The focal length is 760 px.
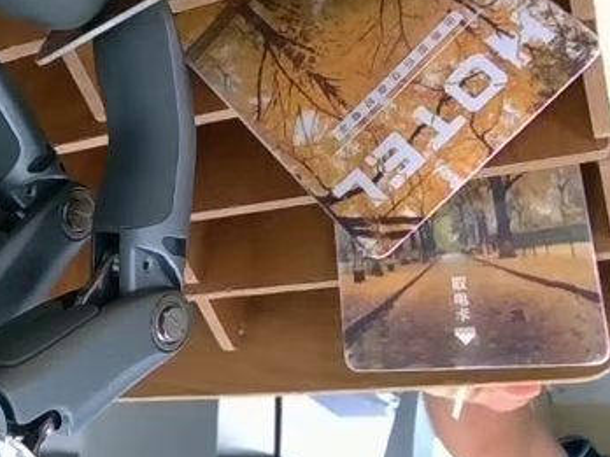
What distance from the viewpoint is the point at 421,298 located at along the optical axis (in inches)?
7.06

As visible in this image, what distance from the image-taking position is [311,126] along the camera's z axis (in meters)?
0.15

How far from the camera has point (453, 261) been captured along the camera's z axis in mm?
178

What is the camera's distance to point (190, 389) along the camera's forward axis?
0.23 metres

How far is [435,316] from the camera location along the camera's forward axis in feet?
0.59

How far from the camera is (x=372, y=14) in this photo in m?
0.15

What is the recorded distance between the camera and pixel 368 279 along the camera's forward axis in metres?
0.18

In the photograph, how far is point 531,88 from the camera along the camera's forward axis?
141 mm
